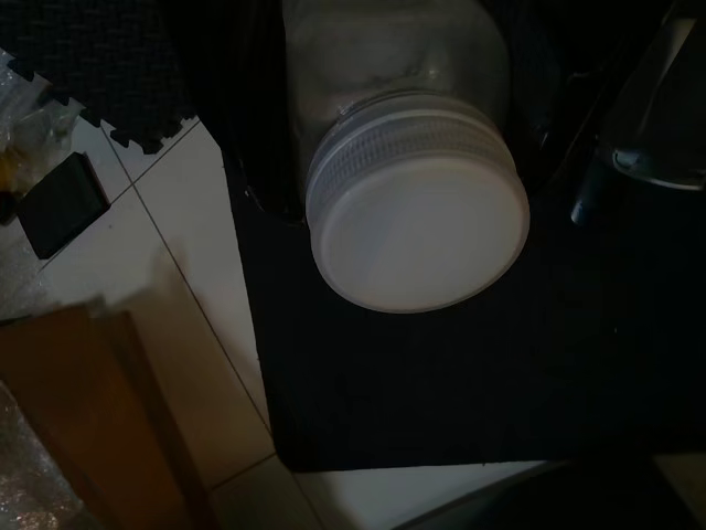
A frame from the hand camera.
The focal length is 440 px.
**Depth to the surface at (484, 435), please. Give it in cm.**
66.5 centimetres

**From where this photo was taken, how far away is the surface at (199, 451)? Give it in cm.**
84.3 centimetres

**Which object, the surface at (162, 152) or the surface at (444, 358), has more distance to the camera?**
the surface at (162, 152)

**Compute the norm of the vector from the surface at (162, 152) to the surface at (35, 277). Give it in cm.**
43.2 centimetres

